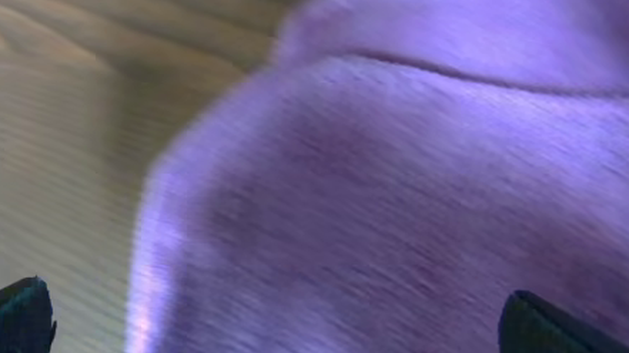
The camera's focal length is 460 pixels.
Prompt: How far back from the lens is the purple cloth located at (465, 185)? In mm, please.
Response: about 140 millimeters

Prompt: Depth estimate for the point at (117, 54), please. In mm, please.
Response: about 192 millimeters

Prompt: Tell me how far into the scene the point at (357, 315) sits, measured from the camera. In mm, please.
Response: about 140 millimeters

